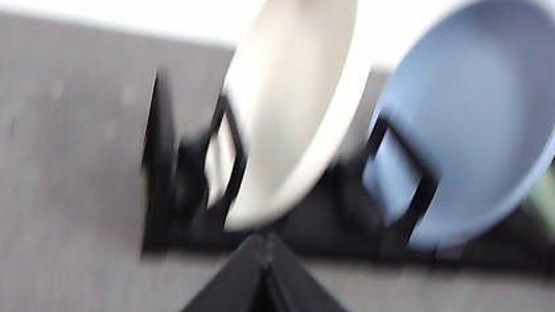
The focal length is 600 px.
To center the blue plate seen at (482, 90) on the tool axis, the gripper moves 0.173 m to the right and 0.063 m down.
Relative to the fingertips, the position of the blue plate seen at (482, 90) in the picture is higher.
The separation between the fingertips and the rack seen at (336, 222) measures 0.352 m.
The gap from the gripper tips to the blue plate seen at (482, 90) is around 0.397 m.
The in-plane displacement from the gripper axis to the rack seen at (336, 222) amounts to 0.057 m to the right and 0.158 m down.
